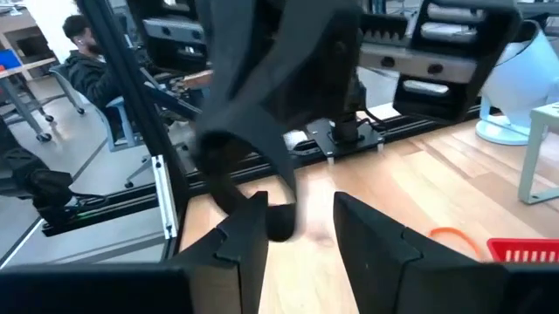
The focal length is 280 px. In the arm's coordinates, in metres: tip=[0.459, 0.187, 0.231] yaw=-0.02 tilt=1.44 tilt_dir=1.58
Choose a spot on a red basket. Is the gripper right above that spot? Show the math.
Red basket: pixel (511, 249)
Spot straight below the gripper: (305, 203)
Error right in the image ≈ 0.182 m
Error up in the image ≈ 0.118 m (measured parallel to the ground, though from here the point appears below the landing spot)
Image right, in the arm's axes = (cos(yaw), sin(yaw)) = (cos(-0.02), sin(-0.02)) = (1.000, -0.020)
Image up, in the arm's axes = (-sin(yaw), cos(yaw)) = (0.020, 1.000)
Move = error right × image right + error up × image up = 0.182 × (1.000, -0.020) + 0.118 × (0.020, 1.000) = (0.184, 0.114) m
New position = tip + move = (0.459, 0.187) + (0.184, 0.114) = (0.643, 0.301) m
Length of the move = √(0.184² + 0.114²) = 0.216 m
Lined up (within 0.02 m)? 0.216 ≥ 0.02, so no
